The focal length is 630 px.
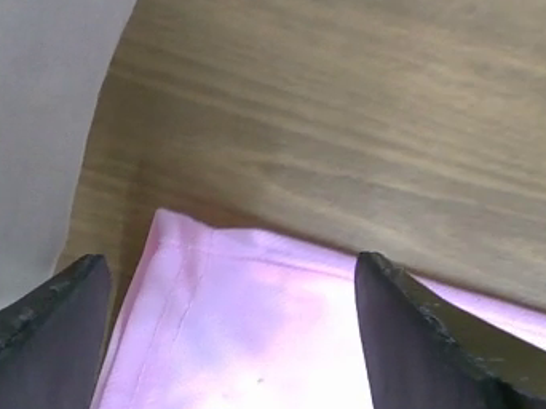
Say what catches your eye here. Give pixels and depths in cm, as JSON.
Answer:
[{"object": "counter", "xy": [439, 45], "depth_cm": 19.4}]

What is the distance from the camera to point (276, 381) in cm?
21.0

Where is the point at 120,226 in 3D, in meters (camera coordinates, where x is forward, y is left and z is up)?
(0.190, 0.047, -0.006)

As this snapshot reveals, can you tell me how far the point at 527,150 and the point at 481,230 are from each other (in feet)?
0.097

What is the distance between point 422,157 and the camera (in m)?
0.201

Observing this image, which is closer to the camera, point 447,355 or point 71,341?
point 447,355

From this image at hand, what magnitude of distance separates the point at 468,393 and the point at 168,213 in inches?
4.91

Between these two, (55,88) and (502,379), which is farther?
(55,88)

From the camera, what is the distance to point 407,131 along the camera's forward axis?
0.651 feet

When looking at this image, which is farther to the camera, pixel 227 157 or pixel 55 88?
pixel 227 157

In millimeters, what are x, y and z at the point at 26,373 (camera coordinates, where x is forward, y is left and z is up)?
(91, 36, -25)

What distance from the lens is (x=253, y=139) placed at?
0.625 feet

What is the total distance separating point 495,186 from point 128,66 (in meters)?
0.123

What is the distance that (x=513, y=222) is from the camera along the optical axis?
21.2 centimetres

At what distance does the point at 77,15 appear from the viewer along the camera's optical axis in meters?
0.143

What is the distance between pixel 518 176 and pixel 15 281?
15.7 centimetres

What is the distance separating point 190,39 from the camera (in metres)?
0.180

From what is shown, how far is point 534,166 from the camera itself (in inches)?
8.21
